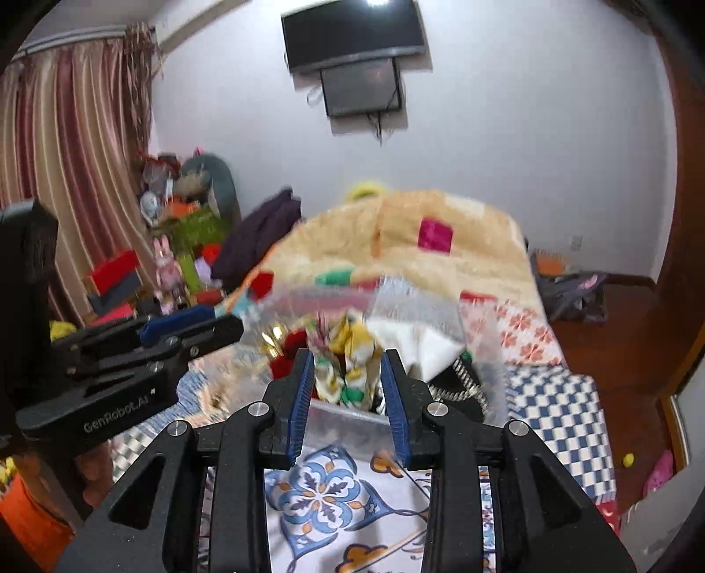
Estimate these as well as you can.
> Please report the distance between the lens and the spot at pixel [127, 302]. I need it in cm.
93.1 cm
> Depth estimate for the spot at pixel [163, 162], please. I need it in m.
1.466 m
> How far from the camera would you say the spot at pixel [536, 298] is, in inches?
19.1 in
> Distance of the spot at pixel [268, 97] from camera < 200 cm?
Yes
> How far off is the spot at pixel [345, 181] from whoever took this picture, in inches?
56.8 in
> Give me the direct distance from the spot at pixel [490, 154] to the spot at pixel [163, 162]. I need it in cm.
208.0 cm
